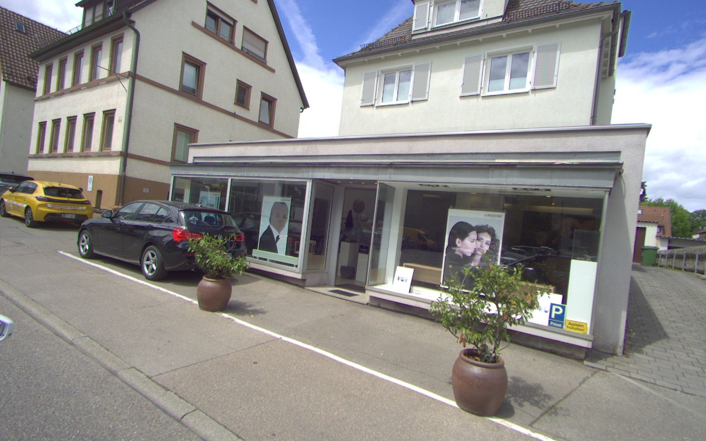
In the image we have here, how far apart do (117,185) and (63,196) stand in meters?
1.71

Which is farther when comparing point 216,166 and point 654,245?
point 654,245

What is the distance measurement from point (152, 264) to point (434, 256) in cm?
750

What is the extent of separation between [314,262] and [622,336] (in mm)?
5305

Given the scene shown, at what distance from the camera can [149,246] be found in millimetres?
6800

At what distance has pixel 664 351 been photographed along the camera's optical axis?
5.19 meters

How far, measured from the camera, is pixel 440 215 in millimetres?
12494

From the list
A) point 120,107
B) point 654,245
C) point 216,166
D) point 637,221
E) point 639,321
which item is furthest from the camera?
point 654,245

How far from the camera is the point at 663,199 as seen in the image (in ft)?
251

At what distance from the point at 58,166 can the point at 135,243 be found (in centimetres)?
1399

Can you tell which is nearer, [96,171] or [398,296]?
[398,296]

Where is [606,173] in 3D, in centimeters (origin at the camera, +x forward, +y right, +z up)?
(461, 320, 70)

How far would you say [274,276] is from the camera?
26.4 ft

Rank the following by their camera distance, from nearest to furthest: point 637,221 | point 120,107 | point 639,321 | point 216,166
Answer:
point 637,221
point 639,321
point 216,166
point 120,107

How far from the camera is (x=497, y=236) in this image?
18.5ft

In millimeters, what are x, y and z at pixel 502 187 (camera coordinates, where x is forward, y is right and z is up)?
(5351, 2183, 602)

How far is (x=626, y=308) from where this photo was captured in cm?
500

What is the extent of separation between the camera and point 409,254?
361 inches

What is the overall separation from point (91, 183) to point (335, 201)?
40.2 feet

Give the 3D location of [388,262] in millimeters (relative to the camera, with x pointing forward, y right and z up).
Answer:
(7128, 656, -609)

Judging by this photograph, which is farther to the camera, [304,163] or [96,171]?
[96,171]

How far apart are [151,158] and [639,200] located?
15.3 metres

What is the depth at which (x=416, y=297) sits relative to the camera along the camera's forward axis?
5954 millimetres
